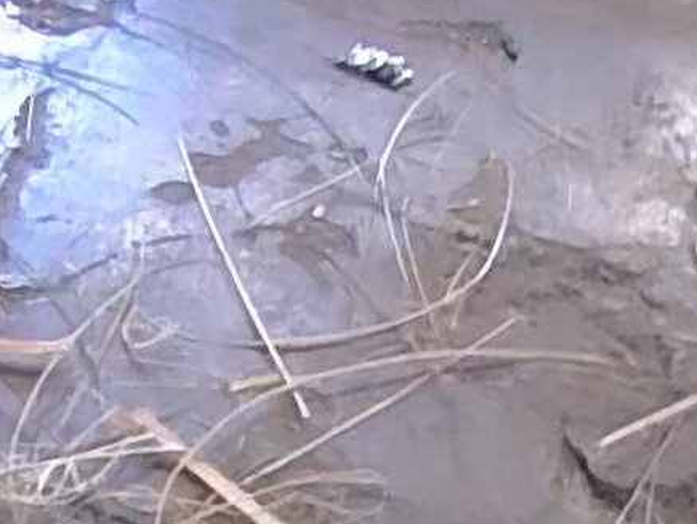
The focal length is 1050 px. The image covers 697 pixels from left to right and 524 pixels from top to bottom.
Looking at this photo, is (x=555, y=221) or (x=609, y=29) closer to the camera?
(x=555, y=221)

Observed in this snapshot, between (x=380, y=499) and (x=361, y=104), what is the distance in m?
0.615

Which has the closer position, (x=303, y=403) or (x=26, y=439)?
(x=26, y=439)

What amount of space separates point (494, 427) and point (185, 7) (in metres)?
0.803

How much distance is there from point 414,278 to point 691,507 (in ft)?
1.060

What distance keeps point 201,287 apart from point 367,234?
19.6cm

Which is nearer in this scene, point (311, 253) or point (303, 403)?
point (303, 403)

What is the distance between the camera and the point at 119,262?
97.1cm

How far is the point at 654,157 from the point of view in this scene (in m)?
1.317

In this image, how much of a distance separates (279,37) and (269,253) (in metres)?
0.493

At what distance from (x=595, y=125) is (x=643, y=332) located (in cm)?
39.9

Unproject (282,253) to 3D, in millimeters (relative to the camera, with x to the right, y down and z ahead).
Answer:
(-65, -8, 1024)

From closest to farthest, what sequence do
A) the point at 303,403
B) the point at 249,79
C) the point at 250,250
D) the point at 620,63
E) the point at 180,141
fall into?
the point at 303,403 < the point at 250,250 < the point at 180,141 < the point at 249,79 < the point at 620,63

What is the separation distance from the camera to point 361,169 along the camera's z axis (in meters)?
1.172

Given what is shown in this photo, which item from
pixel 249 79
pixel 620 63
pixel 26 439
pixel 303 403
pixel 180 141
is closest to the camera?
pixel 26 439

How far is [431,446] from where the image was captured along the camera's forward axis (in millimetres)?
848

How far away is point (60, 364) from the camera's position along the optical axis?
0.848 m

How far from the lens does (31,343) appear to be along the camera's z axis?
0.856 meters

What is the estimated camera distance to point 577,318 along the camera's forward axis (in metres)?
1.036

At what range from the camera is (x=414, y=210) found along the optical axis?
113.2 cm

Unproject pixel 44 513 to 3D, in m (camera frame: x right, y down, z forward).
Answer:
(-0.213, 0.176, 0.724)

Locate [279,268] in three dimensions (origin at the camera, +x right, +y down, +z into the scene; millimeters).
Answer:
(-67, 6, 1009)

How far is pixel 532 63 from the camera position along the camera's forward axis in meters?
1.490
